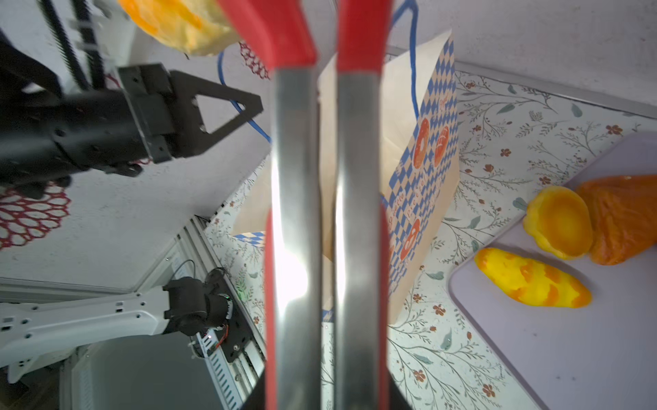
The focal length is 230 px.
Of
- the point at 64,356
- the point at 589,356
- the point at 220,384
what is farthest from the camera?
the point at 64,356

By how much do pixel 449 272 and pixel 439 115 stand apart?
255mm

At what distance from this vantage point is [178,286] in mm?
419

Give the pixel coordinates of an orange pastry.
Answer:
(622,216)

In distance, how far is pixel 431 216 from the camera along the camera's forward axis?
0.338 m

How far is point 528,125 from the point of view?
42.6 centimetres

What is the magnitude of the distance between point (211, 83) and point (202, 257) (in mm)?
549

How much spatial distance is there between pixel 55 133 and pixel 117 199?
514mm

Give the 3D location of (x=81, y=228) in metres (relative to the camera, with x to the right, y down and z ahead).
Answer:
(-0.578, 0.064, 0.540)

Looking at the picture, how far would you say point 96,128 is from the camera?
16.8 cm

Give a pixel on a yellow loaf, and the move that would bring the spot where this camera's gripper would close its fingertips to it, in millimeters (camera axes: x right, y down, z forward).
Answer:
(533, 282), offset (278, 54, 212)

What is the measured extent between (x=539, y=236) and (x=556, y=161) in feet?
0.512

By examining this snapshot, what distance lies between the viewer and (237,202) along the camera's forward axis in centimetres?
66.1

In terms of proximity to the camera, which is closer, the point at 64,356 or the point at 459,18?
the point at 459,18

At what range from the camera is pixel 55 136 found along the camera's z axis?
0.525 feet

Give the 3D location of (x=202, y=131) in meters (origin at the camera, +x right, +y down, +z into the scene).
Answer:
(-0.108, -0.056, 0.200)

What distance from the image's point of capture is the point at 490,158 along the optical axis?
43.0cm

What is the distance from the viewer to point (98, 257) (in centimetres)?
59.4

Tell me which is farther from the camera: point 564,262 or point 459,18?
point 459,18

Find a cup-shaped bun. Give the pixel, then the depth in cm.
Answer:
(559, 221), 31.3 cm
